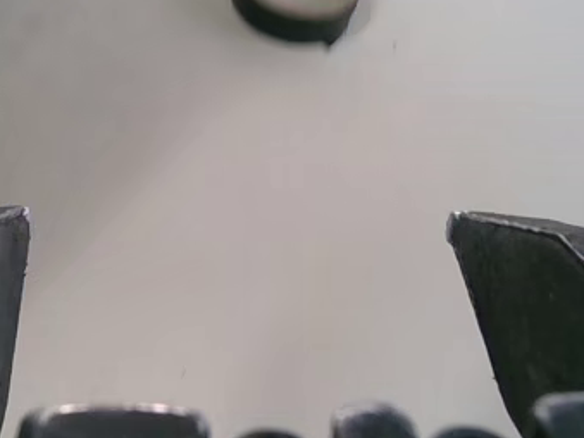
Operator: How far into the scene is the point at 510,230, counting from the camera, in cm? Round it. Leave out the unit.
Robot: 9
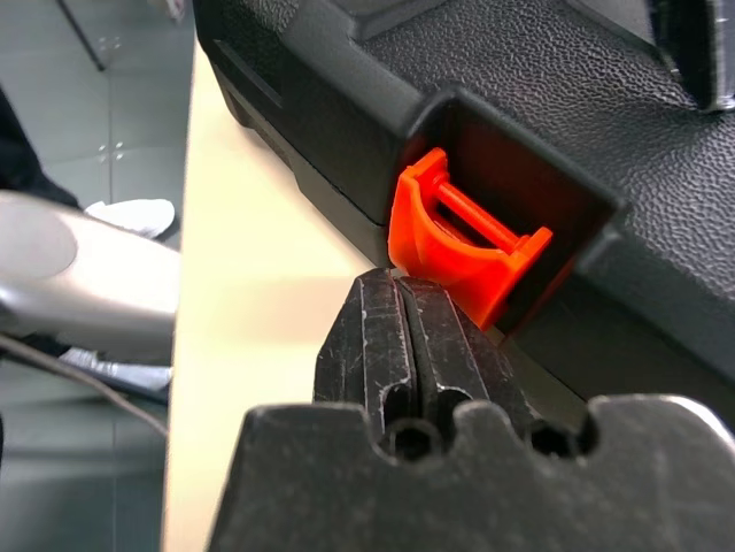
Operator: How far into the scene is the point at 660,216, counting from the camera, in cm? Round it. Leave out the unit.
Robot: 7
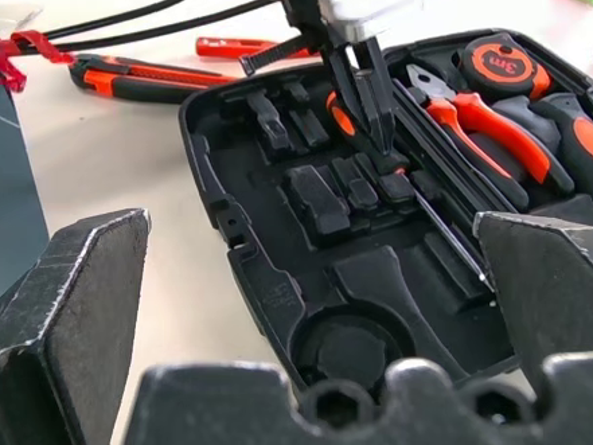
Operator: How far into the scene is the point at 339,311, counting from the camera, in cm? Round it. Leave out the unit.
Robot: 26
